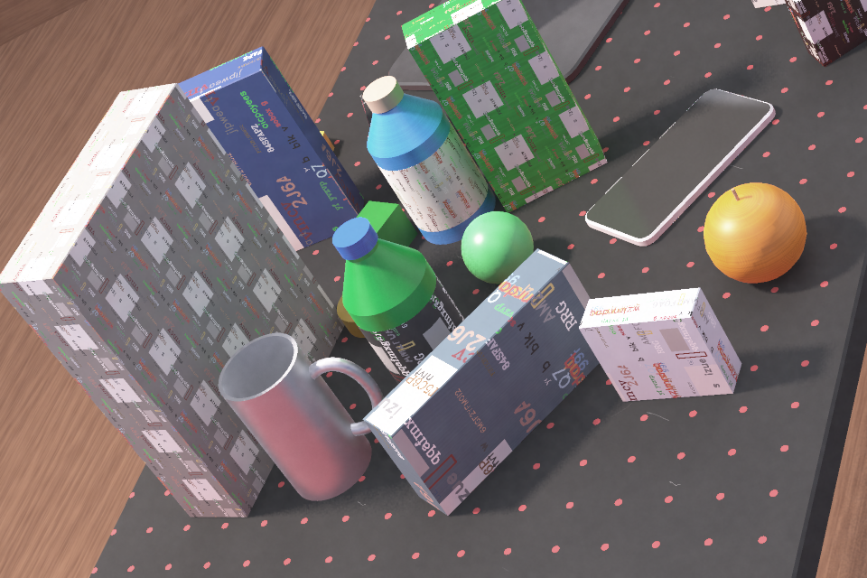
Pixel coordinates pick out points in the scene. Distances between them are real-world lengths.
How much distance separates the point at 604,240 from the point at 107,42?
2739 millimetres

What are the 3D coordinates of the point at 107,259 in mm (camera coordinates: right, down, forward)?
(-230, -21, 1412)

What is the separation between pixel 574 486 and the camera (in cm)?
138.0

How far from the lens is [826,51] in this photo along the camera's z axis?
1575mm

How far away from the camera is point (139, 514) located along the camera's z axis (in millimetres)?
1586

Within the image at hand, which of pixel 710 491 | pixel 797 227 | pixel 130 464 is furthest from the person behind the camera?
pixel 130 464

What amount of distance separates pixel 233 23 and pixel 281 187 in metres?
2.285

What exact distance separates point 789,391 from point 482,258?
29.5cm

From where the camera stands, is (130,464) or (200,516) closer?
(200,516)

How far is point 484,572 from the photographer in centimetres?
136.1

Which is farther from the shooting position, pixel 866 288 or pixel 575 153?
pixel 575 153

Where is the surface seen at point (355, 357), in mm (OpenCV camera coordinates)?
(-62, 55, 1600)

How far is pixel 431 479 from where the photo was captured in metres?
1.398

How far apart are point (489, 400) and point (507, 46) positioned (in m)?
0.302

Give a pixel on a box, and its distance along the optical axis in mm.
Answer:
(504, 97), 1576 mm

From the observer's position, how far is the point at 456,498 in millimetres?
1417

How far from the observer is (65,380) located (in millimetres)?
3303

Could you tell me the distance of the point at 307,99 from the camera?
11.765 feet
